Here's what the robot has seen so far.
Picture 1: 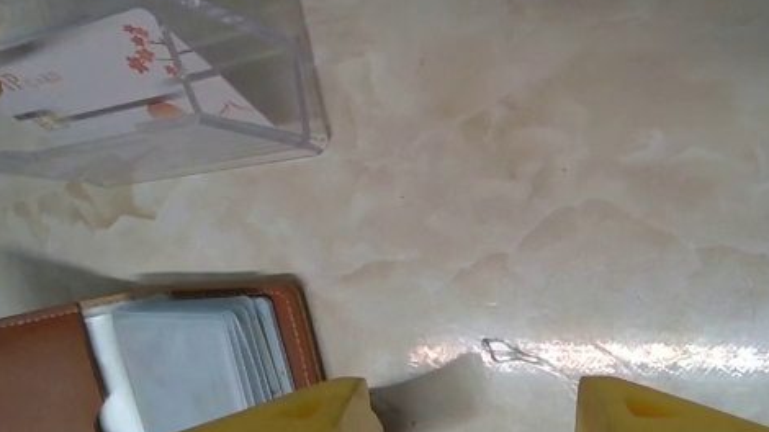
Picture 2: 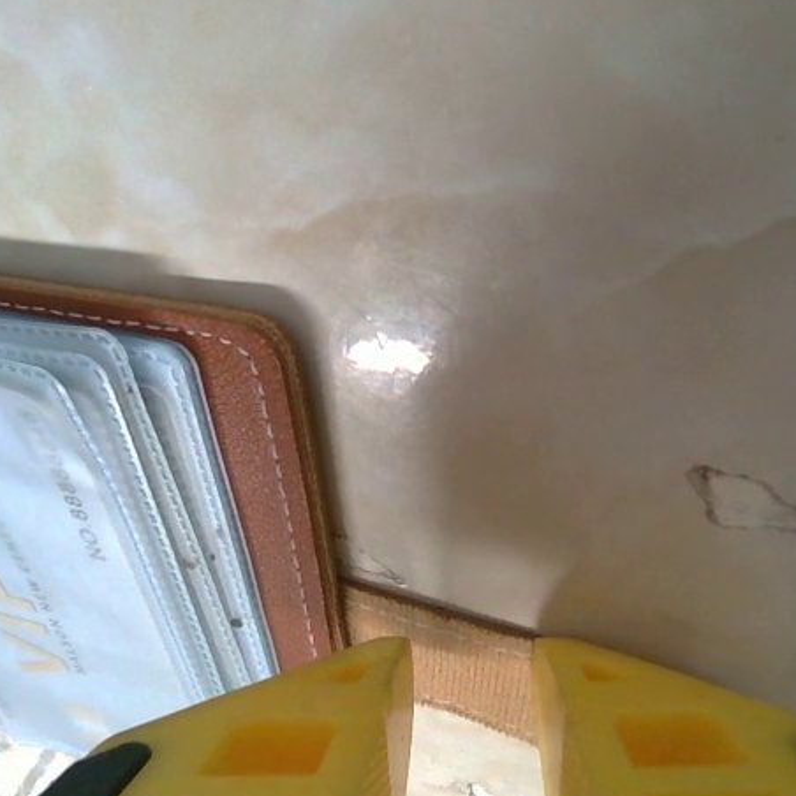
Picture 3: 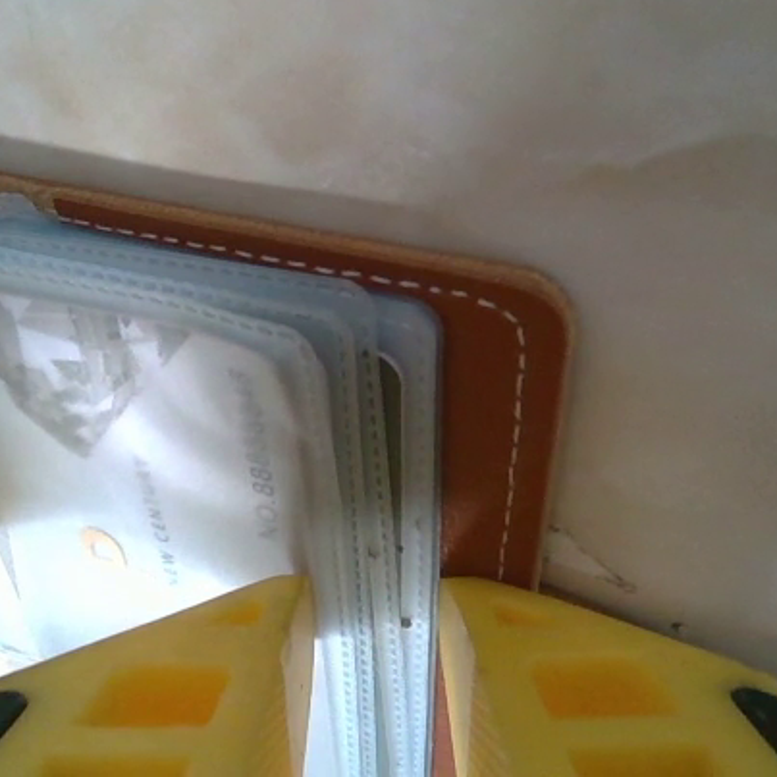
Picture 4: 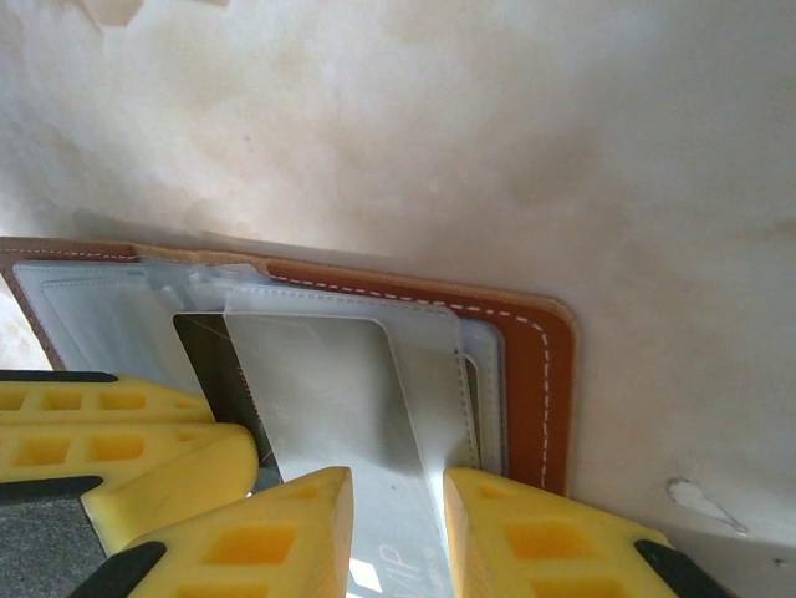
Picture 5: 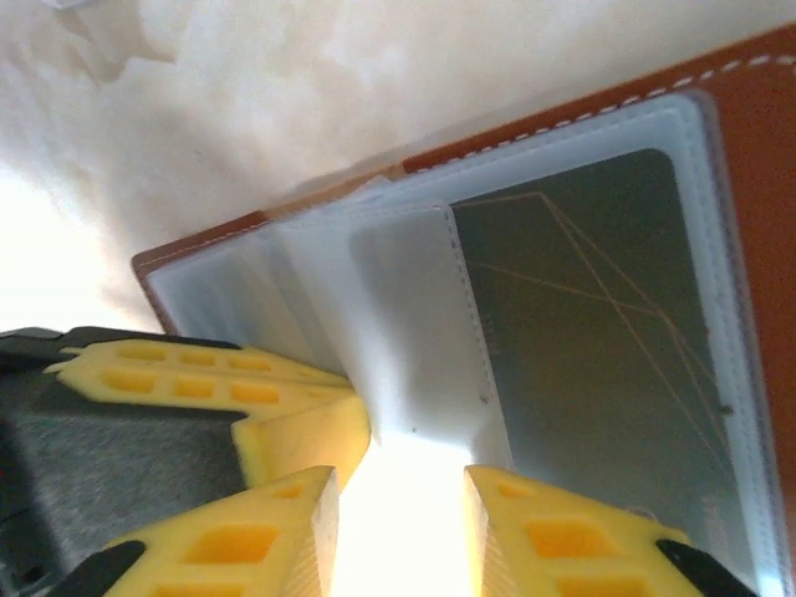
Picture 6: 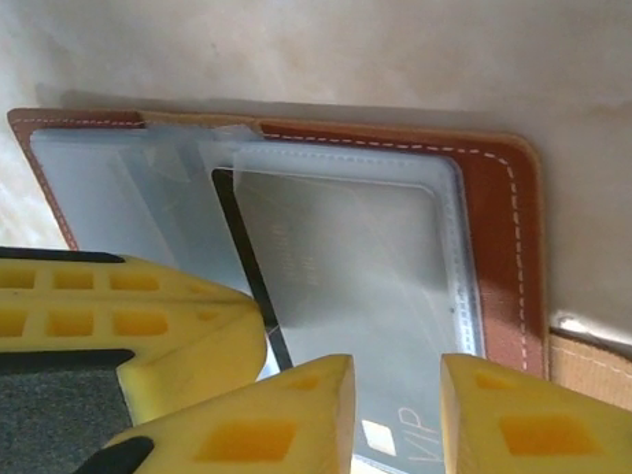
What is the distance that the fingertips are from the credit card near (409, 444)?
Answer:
0.050 meters
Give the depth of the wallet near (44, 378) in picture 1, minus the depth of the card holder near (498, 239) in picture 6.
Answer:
0.157 meters
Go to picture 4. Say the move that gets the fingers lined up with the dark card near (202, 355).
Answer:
left 0.045 meters and up 0.014 meters
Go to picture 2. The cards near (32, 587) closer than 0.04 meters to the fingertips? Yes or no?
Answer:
no
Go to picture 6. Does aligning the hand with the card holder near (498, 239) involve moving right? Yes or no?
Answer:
yes
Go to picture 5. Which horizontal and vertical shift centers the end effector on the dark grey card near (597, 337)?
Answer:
right 0.032 meters and up 0.033 meters
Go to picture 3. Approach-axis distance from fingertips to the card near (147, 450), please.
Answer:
0.006 meters
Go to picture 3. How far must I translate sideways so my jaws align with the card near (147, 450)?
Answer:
left 0.028 meters
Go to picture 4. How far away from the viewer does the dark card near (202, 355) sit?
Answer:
0.110 meters
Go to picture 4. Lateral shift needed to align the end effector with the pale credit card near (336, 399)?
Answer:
left 0.013 meters
